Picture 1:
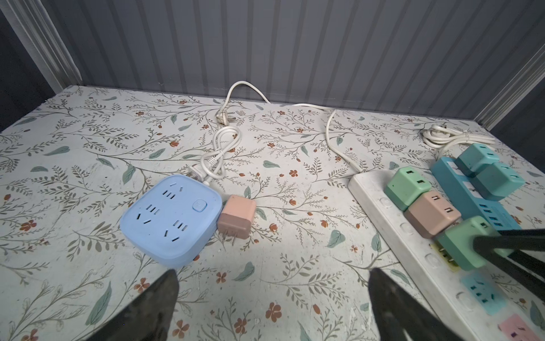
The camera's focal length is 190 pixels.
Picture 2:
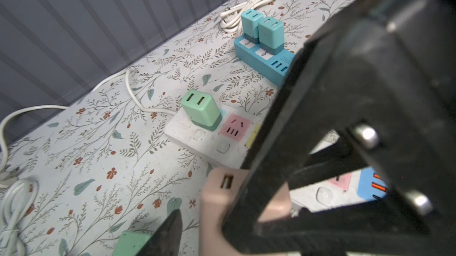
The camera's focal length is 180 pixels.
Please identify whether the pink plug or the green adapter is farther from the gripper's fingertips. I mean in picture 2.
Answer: green adapter
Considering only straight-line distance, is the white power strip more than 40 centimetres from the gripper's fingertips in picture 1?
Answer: No
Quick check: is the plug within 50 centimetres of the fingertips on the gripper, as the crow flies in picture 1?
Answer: Yes
